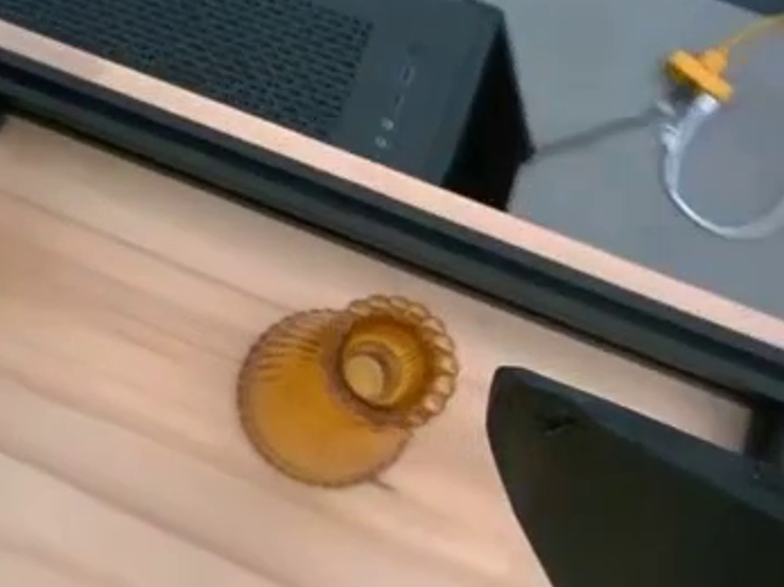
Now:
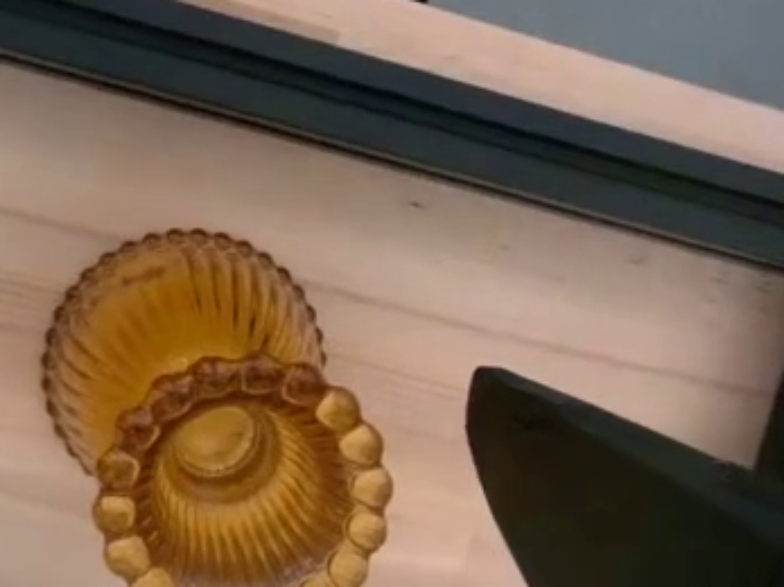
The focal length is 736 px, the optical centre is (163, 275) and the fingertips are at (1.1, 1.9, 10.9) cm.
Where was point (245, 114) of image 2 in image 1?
[393, 247]
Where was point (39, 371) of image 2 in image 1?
[235, 381]
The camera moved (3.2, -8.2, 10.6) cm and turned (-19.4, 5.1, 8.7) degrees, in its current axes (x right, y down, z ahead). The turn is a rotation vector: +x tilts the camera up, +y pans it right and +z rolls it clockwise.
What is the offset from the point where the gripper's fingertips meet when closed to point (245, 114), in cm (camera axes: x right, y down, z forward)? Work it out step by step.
In image 1: (393, 247)
Lens distortion: small
Without the rotation = (393, 247) rotated by (19.4, -5.1, -8.7) degrees = (311, -44)
Shift in y = -44 − 114 = -158 px
Pixels from centre = -44 − 275 = -319 px
Depth = (focal length × move down − pixels from centre × move ahead) / shift = (736 × (-8.2) − (-319) × 10.6) / (-158) = (-6035.2 − (-3381.4)) / (-158) = -2653.8 / (-158) = 16.8 cm
Right of the camera = (x − centre x) × depth / focal length = (245 − 163) × 16.8 / 736 = 1.9 cm
Down from the camera = (y − centre y) × depth / focal length = (114 − 275) × 16.8 / 736 = -3.7 cm
From the fingertips = (right, down, depth) − fingertips = (1.9, -3.7, 16.8) − (1.1, 1.9, 10.9) = (0.8, -5.6, 5.9) cm
Would closing now pinch that exact spot? no
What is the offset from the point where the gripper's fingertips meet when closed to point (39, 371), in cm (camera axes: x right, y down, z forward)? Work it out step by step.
In image 1: (235, 381)
Lens distortion: small
Without the rotation = (235, 381) rotated by (19.4, -5.1, -8.7) degrees = (165, 123)
Shift in y = 123 − 371 = -248 px
Pixels from centre = 123 − 275 = -152 px
Depth = (focal length × move down − pixels from centre × move ahead) / shift = (736 × (-8.2) − (-152) × 10.6) / (-248) = (-6035.2 − (-1611.2)) / (-248) = -4424 / (-248) = 17.8 cm
Right of the camera = (x − centre x) × depth / focal length = (39 − 163) × 17.8 / 736 = -3.0 cm
Down from the camera = (y − centre y) × depth / focal length = (371 − 275) × 17.8 / 736 = 2.3 cm
From the fingertips = (right, down, depth) − fingertips = (-3.0, 2.3, 17.8) − (1.1, 1.9, 10.9) = (-4.1, 0.4, 6.9) cm
Would closing now pinch that exact spot? no
